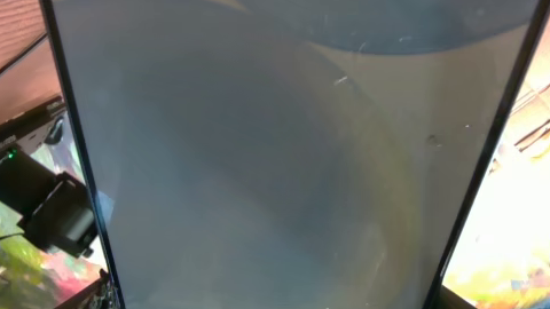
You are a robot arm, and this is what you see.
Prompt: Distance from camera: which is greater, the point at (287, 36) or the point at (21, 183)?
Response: The point at (21, 183) is deeper.

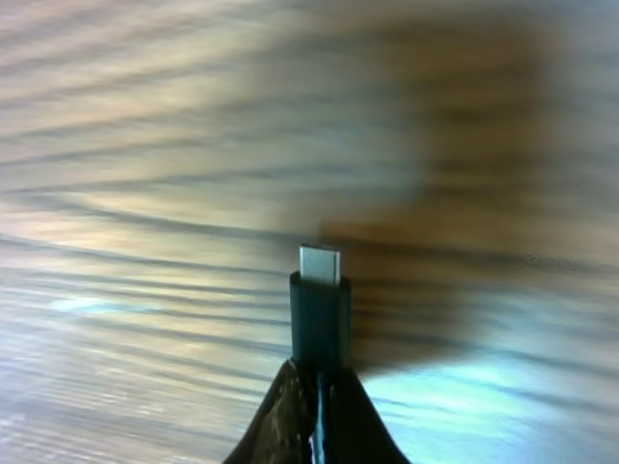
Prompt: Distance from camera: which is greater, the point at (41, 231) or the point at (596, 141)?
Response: The point at (41, 231) is deeper.

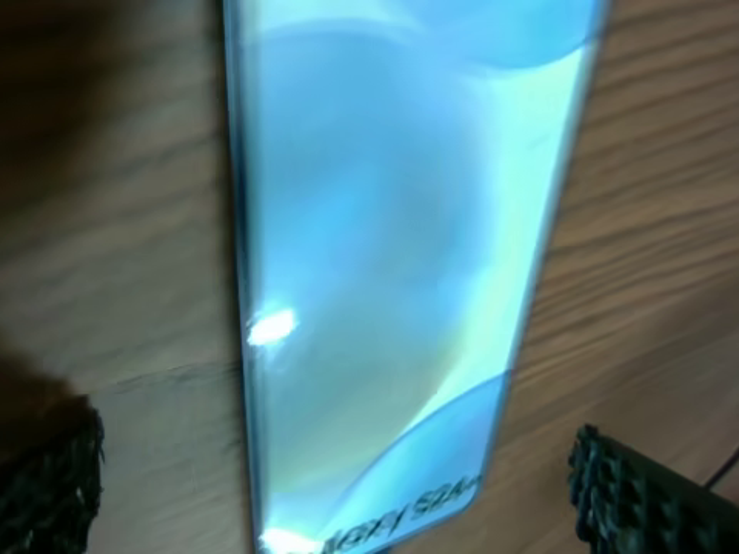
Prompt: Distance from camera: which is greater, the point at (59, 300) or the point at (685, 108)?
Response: The point at (685, 108) is deeper.

